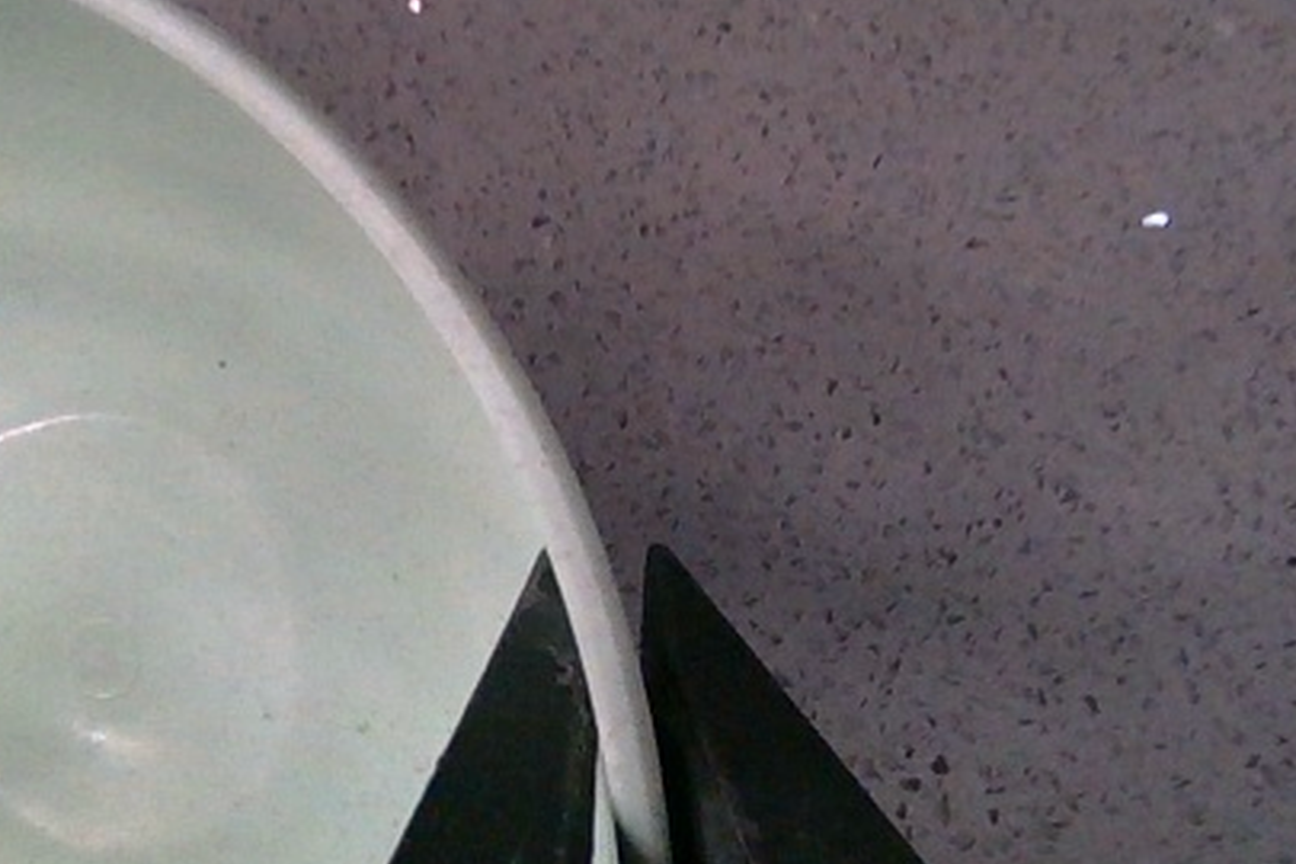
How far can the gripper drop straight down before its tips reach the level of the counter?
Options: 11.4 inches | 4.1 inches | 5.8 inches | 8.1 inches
4.1 inches

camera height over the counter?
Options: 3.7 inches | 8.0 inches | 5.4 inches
8.0 inches

